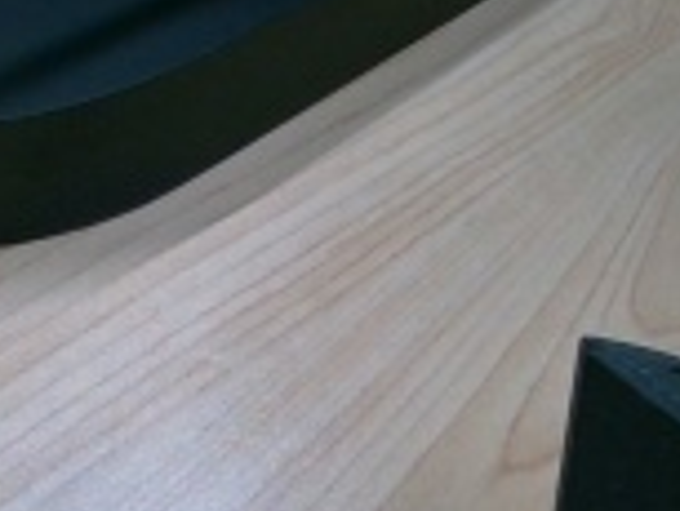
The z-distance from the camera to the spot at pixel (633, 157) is 23.4cm.
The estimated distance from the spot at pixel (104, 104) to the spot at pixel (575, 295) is 9.9cm.
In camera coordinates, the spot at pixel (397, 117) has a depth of 23.7cm.
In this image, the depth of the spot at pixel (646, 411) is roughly 8.9cm.
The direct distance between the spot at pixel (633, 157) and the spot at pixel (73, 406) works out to 14.0cm.
